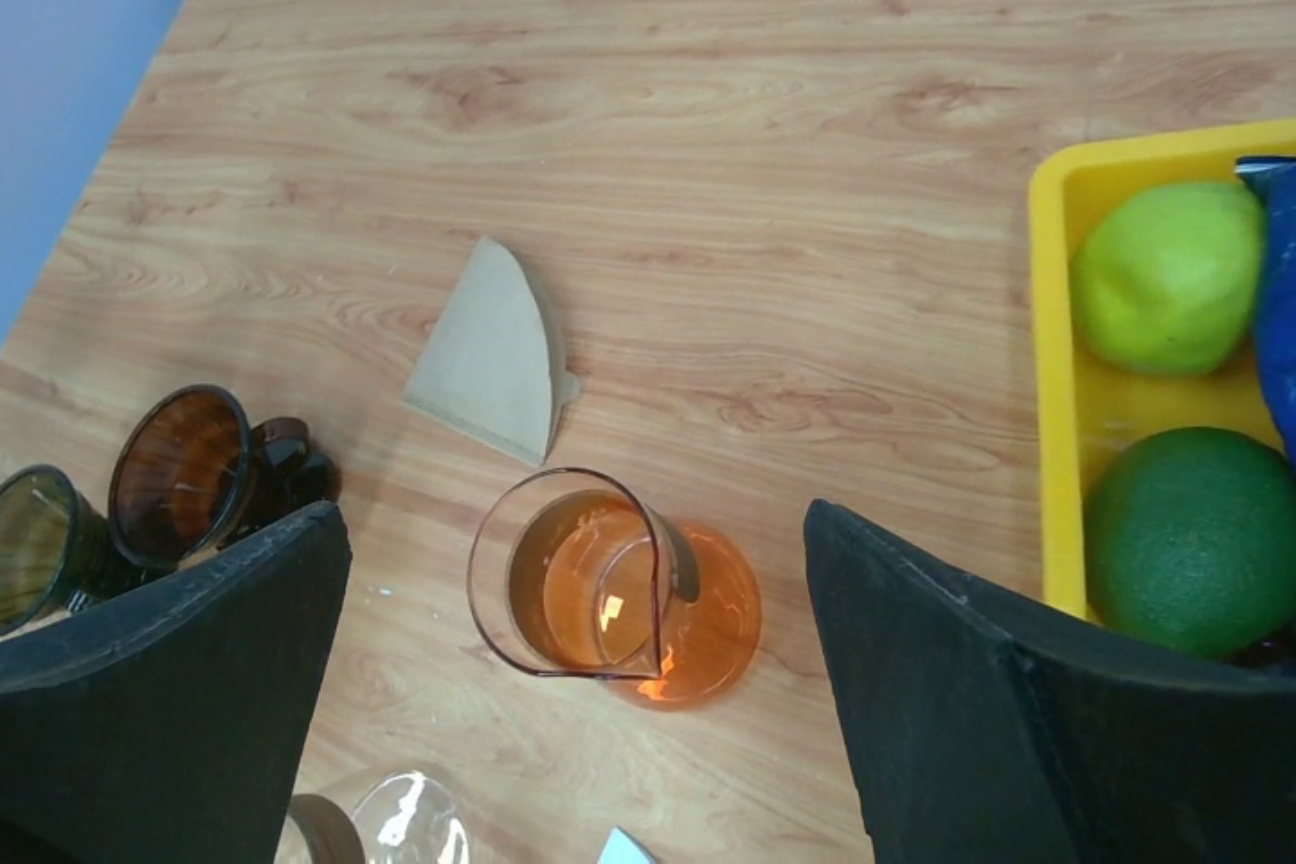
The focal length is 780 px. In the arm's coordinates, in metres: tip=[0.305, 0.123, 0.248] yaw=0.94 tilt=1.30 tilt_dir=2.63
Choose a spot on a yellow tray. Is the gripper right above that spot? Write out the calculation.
Yellow tray: pixel (1107, 405)
Where the gripper would land: (767, 655)
Offset right in the picture ≈ 0.153 m
Offset up in the picture ≈ 0.093 m
Picture right, in the arm's axes = (cos(yaw), sin(yaw)) = (cos(0.94), sin(0.94)) = (0.590, 0.808)
Picture up, in the arm's axes = (-sin(yaw), cos(yaw)) = (-0.808, 0.590)
Move = offset right × picture right + offset up × picture up = 0.153 × (0.590, 0.808) + 0.093 × (-0.808, 0.590) = (0.015, 0.178) m
New position = tip + move = (0.305, 0.123) + (0.015, 0.178) = (0.320, 0.301) m
Length of the move = √(0.015² + 0.178²) = 0.179 m
Lined up (within 0.02 m)? 0.179 ≥ 0.02, so no
